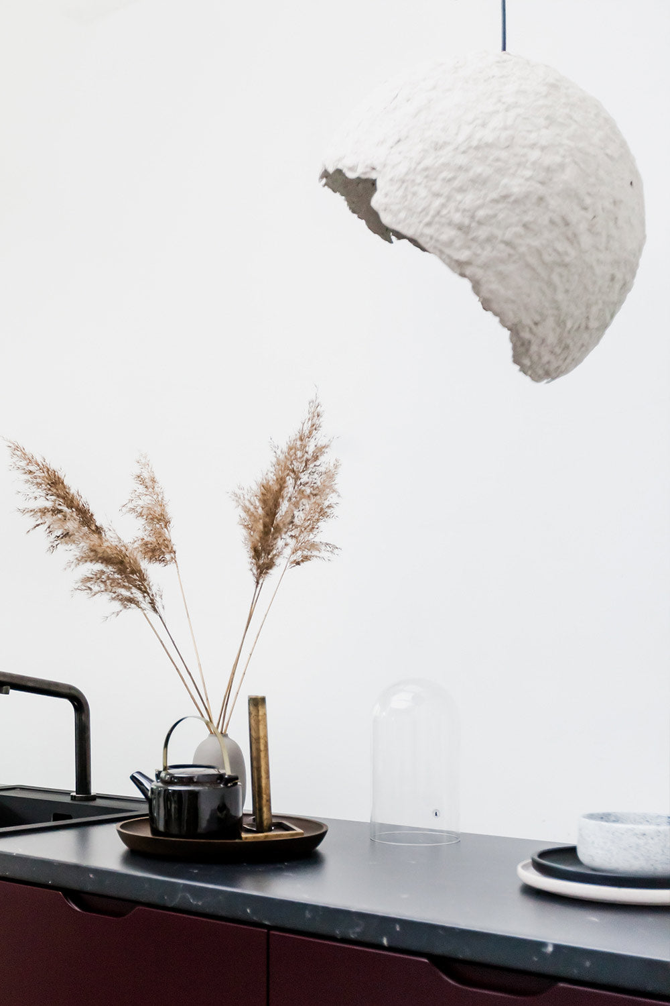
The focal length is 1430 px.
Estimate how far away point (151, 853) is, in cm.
238.4
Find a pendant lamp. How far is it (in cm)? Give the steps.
Pixel: (504, 195)
Edge pixels: (384, 86), (619, 304)
Size in the image = sqrt((619 - 384)^2 + (304 - 86)^2) = 321 px
Real size: about 41.1 cm
Distance = focal length * real size / size in the image = 1430 * 41.1 / 321 = 183.1 cm
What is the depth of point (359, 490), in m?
2.98
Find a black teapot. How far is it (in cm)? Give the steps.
Pixel: (192, 799)
Edge pixels: (134, 772), (241, 823)
Size in the image = sqrt((241 - 134)^2 + (823 - 772)^2) = 119 px
Real size: about 20.1 cm
Distance = focal length * real size / size in the image = 1430 * 20.1 / 119 = 241.5 cm
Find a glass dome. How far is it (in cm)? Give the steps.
Pixel: (414, 766)
Edge pixels: (414, 679), (414, 844)
Size in the image = 844 - 679 = 165 px
Real size: about 30.9 cm
Distance = focal length * real size / size in the image = 1430 * 30.9 / 165 = 267.8 cm
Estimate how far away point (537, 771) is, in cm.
267.3
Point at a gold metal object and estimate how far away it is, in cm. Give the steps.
Pixel: (259, 764)
Edge pixels: (256, 695), (263, 832)
Size in the image = sqrt((263 - 256)^2 + (832 - 695)^2) = 137 px
Real size: about 23.8 cm
Distance = focal length * real size / size in the image = 1430 * 23.8 / 137 = 248.4 cm
